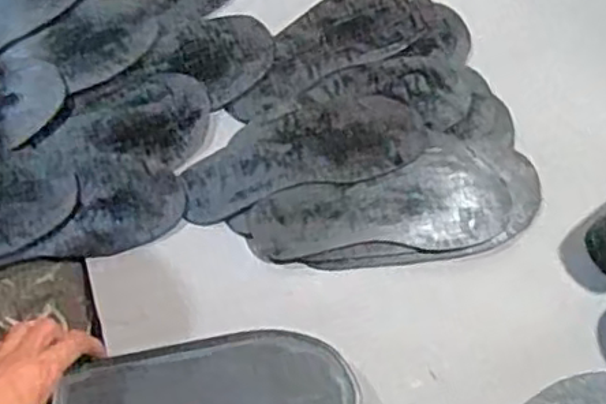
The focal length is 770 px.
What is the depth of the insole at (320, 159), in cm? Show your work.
Edges: (183, 190), (422, 120)
Physical span ≈ 24.6 cm
Span in the image = √((422 - 183)² + (190 - 120)²) = 249 px
Depth = focal length · physical span / span in the image = 770 · 24.6 / 249 = 76.1 cm
